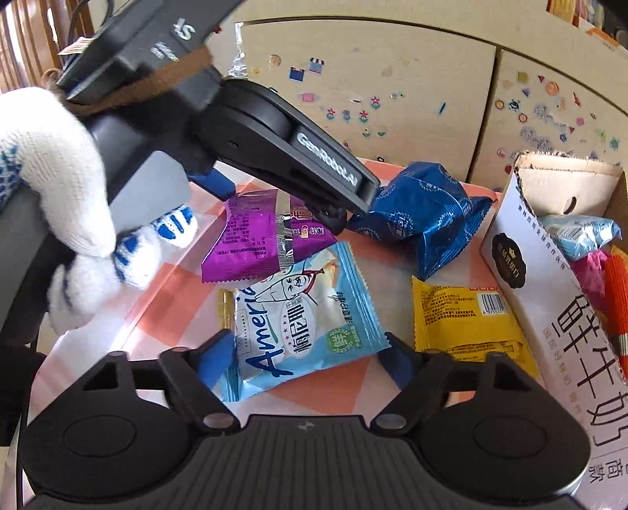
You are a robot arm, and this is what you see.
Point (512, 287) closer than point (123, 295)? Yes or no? Yes.
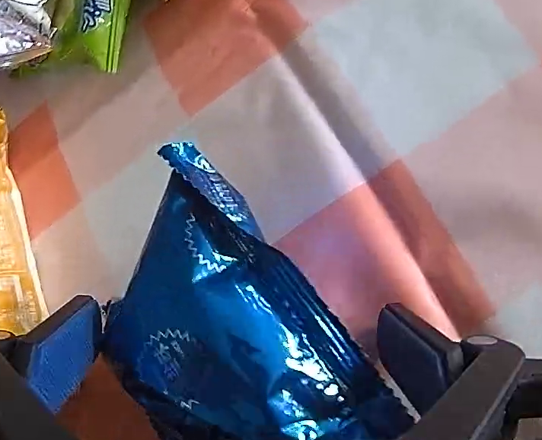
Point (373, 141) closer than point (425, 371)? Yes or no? No.
